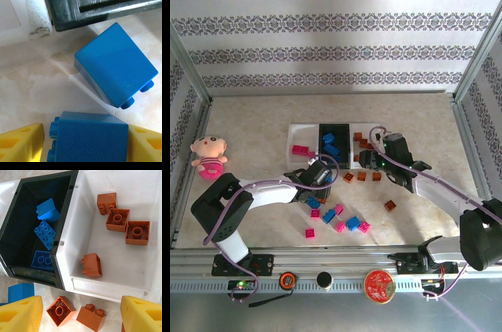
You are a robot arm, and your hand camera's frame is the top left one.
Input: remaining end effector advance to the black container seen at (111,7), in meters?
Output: 0.019 m
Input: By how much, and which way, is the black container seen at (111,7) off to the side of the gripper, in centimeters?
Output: right by 1.6 cm
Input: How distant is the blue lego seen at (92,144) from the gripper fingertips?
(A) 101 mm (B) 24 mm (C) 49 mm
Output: (B) 24 mm
